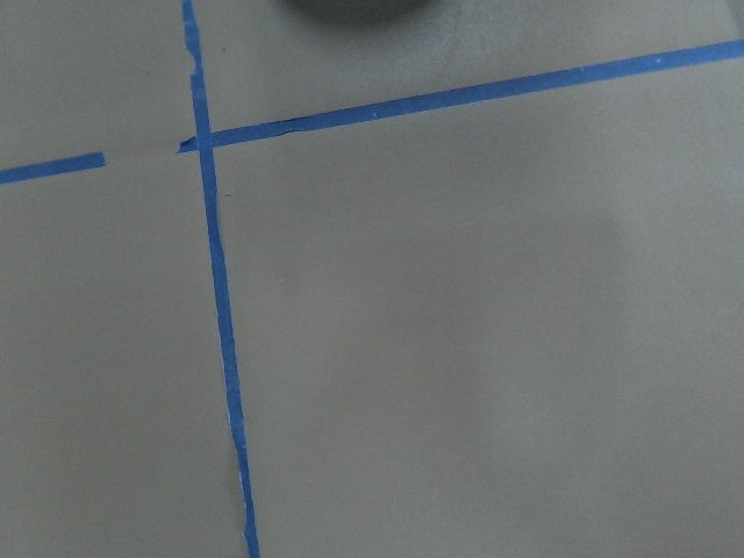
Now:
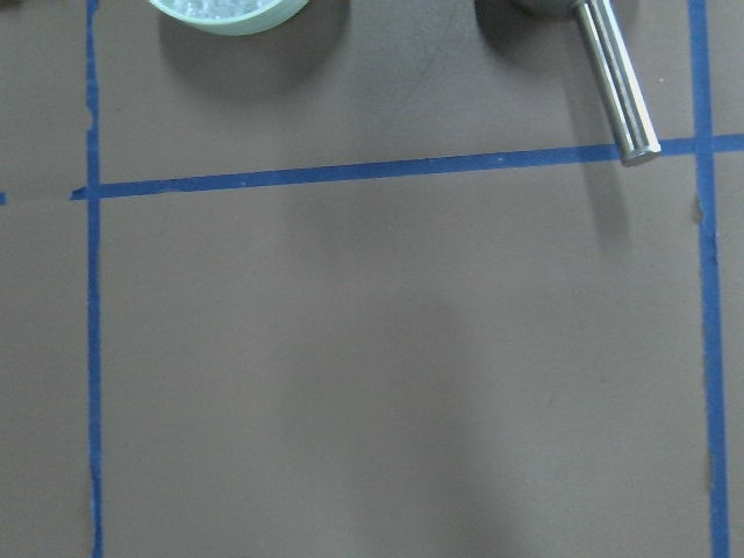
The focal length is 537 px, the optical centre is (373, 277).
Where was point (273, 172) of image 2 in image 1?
[407, 99]
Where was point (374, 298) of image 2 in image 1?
[532, 223]
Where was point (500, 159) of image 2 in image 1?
[658, 61]
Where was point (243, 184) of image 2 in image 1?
[374, 115]
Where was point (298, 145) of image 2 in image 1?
[432, 68]
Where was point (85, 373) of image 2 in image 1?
[216, 338]
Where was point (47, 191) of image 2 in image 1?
[151, 146]
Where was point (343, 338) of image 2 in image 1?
[501, 270]
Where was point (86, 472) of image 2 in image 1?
[228, 443]
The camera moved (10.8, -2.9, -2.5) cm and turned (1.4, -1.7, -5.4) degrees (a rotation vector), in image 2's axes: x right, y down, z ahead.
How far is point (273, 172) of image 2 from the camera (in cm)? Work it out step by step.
In image 1: (407, 99)
Lens distortion: small
Without the rotation = (407, 99) rotated by (-1.4, 1.7, 5.4) degrees = (439, 118)
Parallax in x = 439 - 273 = 166 px
Pixels from centre = 439 - 373 = 66 px
Depth = (focal length * move right - pixels from centre * move ahead) / parallax = (537 * 10.8 - 66 * (-2.5)) / 166 = (5799.6 - (-165)) / 166 = 5964.6 / 166 = 35.9 cm
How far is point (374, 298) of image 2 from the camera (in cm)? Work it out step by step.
In image 1: (532, 223)
Lens distortion: small
Without the rotation = (532, 223) rotated by (-1.4, 1.7, 5.4) degrees = (553, 252)
Parallax in x = 553 - 374 = 179 px
Pixels from centre = 553 - 373 = 180 px
Depth = (focal length * move right - pixels from centre * move ahead) / parallax = (537 * 10.8 - 180 * (-2.5)) / 179 = (5799.6 - (-450)) / 179 = 6249.6 / 179 = 34.9 cm
